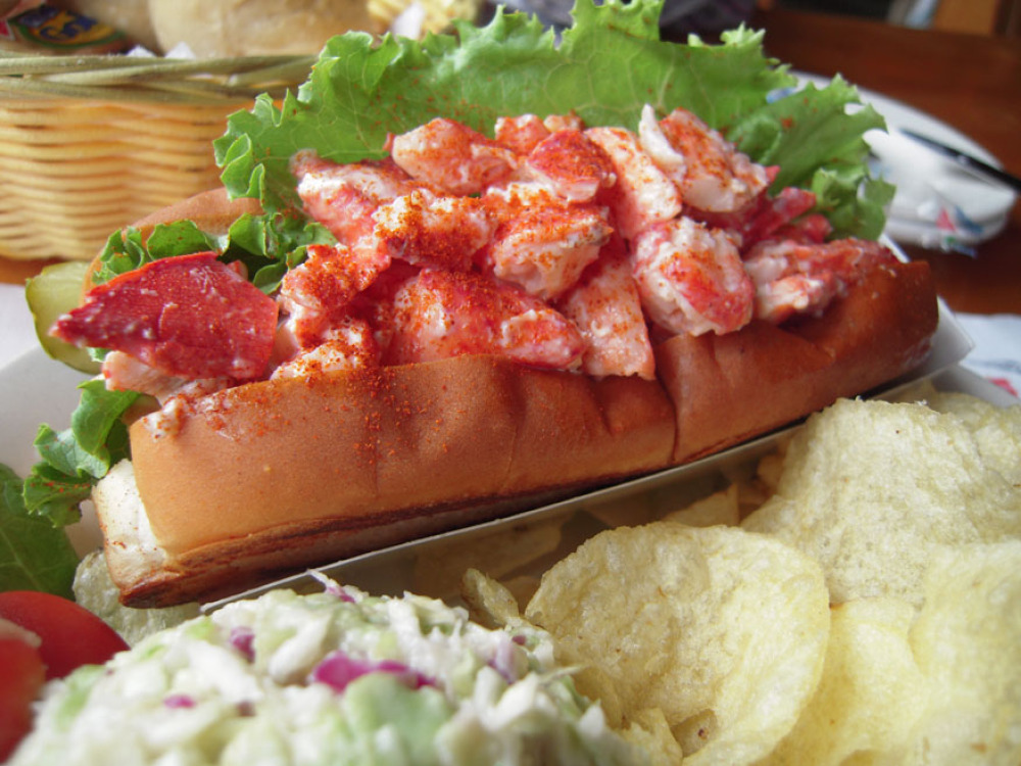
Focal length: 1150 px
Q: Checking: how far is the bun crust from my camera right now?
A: The depth at the bun crust is 18.6 centimetres.
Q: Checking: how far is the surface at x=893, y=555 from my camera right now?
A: The depth at the surface at x=893, y=555 is 20.3 centimetres.
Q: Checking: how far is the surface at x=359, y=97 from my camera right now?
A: The depth at the surface at x=359, y=97 is 21.3 centimetres.
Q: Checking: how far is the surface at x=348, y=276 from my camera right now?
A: The depth at the surface at x=348, y=276 is 18.6 centimetres.
